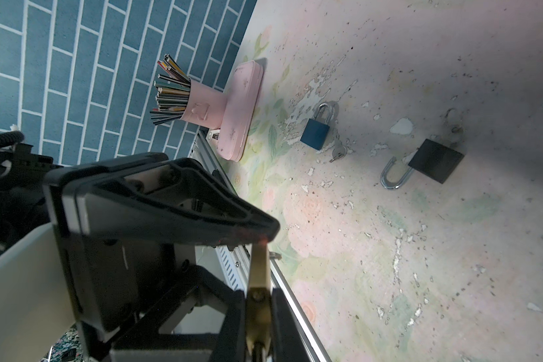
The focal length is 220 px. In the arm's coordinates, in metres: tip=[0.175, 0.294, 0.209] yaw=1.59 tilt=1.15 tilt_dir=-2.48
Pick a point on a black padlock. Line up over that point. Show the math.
Black padlock: at (436, 161)
Spot straight below the gripper: (424, 278)
Offset right in the image: about 0.036 m
Offset up in the image: about 0.094 m
Image right, in the arm's axes = (cos(yaw), sin(yaw)) = (cos(1.59), sin(1.59)) = (-0.019, 1.000)
Image up, in the arm's axes = (-sin(yaw), cos(yaw)) = (-1.000, -0.019)
Move = offset right * image right + offset up * image up = 0.036 * (-0.019, 1.000) + 0.094 * (-1.000, -0.019) = (-0.095, 0.034) m
New position = tip + move = (0.175, 0.294) + (-0.095, 0.034) = (0.080, 0.328) m
Distance to move = sqrt((-0.095)^2 + 0.034^2) = 0.101 m
Already lined up (within 0.02 m)? 0.101 >= 0.02, so no
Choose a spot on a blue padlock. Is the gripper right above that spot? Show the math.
Blue padlock: at (314, 133)
Spot straight below the gripper: (424, 278)
Offset right in the image: about -0.090 m
Offset up in the image: about 0.176 m
Image right, in the arm's axes = (cos(yaw), sin(yaw)) = (cos(1.59), sin(1.59)) = (-0.019, 1.000)
Image up, in the arm's axes = (-sin(yaw), cos(yaw)) = (-1.000, -0.019)
Move = offset right * image right + offset up * image up = -0.090 * (-0.019, 1.000) + 0.176 * (-1.000, -0.019) = (-0.174, -0.093) m
New position = tip + move = (0.175, 0.294) + (-0.174, -0.093) = (0.001, 0.201) m
Distance to move = sqrt((-0.174)^2 + (-0.093)^2) = 0.197 m
Lined up (within 0.02 m)? 0.197 >= 0.02, so no
